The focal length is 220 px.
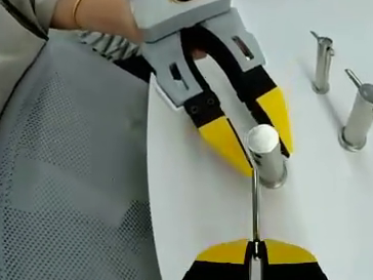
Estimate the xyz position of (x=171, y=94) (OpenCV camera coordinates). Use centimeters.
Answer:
(-1.1, -3.1, 15.1)

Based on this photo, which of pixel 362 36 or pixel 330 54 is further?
pixel 362 36

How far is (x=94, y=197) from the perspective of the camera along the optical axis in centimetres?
23.0

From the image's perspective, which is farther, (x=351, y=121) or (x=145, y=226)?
(x=145, y=226)

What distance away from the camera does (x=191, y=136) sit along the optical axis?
0.743 ft

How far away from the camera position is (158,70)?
0.507 ft

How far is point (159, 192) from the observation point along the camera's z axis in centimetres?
21.0

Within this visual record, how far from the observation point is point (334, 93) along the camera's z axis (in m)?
0.178

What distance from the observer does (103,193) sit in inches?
9.45

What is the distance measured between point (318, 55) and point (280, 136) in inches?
3.51

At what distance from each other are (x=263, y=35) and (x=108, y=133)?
24.2 cm

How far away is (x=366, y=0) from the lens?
22.9cm

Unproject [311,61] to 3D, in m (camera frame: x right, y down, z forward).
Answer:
(0.138, -0.093, 0.209)

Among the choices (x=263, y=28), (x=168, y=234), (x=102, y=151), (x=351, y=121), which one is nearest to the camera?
(x=351, y=121)

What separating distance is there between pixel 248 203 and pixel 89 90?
0.228 meters

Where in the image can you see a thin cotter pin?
(256, 206)

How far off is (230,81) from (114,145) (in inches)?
6.72

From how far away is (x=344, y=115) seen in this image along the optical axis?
162mm
